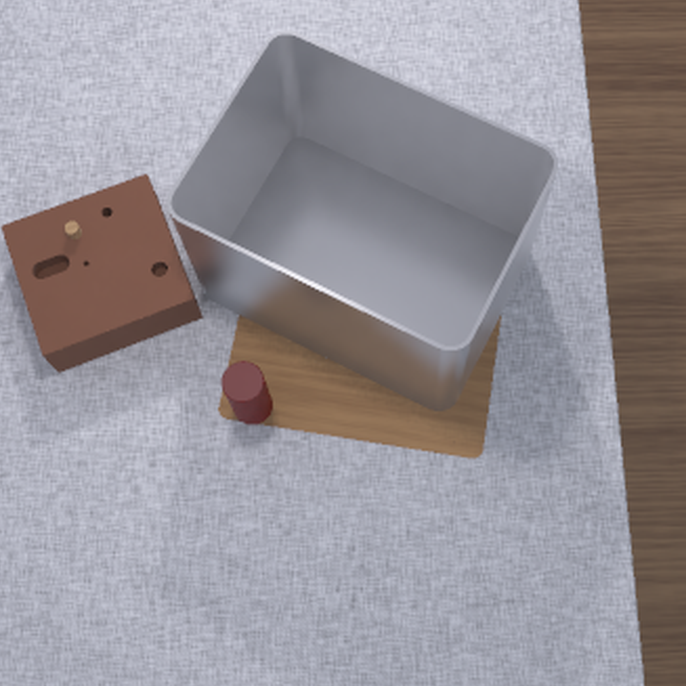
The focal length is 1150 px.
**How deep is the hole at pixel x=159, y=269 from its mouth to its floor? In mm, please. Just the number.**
15

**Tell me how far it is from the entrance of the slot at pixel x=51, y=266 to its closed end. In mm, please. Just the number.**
17

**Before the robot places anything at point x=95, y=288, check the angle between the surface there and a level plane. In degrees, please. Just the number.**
0

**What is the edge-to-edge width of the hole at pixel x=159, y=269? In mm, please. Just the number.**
15

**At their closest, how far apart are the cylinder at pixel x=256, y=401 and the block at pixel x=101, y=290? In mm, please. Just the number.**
83

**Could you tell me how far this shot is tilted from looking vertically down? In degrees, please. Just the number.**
17

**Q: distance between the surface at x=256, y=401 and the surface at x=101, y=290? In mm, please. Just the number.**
187

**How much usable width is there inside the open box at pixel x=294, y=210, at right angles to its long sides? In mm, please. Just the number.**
195

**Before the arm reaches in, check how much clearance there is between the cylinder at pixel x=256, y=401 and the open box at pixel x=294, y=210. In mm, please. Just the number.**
54

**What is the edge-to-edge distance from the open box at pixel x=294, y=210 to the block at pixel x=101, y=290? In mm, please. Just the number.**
9

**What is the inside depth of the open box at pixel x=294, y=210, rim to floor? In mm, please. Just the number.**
194

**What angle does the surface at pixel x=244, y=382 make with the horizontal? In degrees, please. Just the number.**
0

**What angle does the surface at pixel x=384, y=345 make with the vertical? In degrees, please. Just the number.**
0

